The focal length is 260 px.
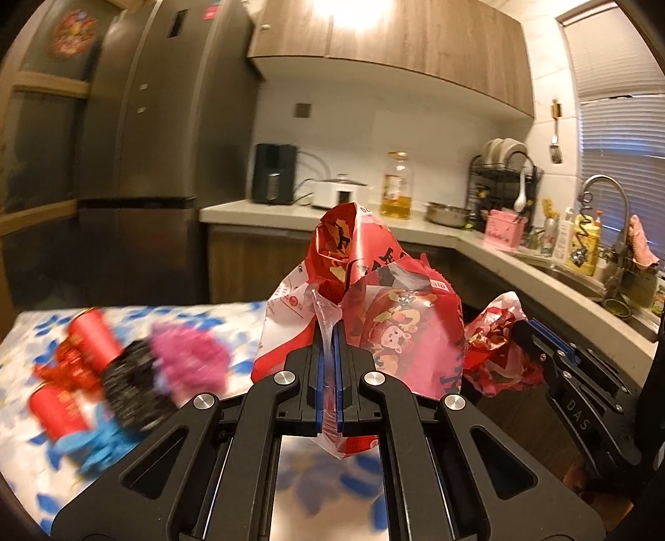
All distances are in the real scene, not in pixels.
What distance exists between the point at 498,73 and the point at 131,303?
2.10 metres

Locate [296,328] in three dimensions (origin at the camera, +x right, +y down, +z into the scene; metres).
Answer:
(-0.016, 0.026, 0.113)

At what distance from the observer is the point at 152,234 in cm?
77.1

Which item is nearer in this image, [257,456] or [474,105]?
[257,456]

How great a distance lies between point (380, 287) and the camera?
128mm

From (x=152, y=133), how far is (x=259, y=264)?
653 mm

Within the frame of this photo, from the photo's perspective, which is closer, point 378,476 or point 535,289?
point 378,476

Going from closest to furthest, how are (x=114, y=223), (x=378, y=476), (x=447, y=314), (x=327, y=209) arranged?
(x=447, y=314)
(x=378, y=476)
(x=114, y=223)
(x=327, y=209)

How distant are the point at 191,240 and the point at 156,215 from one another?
0.17 m

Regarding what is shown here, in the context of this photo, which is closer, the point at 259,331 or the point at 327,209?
the point at 259,331

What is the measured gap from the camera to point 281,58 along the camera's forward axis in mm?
877

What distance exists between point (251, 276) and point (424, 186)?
3.518 ft

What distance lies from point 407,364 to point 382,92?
60.61 inches

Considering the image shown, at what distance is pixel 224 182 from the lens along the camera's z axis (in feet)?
3.37

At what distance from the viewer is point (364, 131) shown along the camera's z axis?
128.8 cm

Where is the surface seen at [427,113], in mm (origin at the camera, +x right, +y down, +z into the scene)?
(560, -917, 1240)

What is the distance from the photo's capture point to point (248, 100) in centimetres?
106.6

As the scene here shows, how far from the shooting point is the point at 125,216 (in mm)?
742

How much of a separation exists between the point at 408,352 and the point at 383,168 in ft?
4.57

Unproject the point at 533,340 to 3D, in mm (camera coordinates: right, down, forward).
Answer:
(136, 48, 131)

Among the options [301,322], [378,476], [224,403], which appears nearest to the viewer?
[224,403]

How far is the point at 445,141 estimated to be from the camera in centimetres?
129.4

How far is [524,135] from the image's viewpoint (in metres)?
1.02
